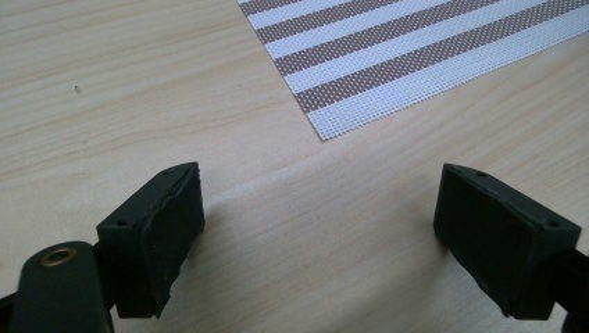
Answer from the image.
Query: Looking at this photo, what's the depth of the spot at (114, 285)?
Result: 2.5 in
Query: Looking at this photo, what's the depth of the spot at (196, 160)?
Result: 4.5 in
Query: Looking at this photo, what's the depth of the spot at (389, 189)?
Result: 4.3 in
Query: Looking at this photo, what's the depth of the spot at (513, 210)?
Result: 2.5 in
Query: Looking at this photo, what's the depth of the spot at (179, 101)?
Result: 5.0 in
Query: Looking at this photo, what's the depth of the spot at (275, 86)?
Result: 5.2 in
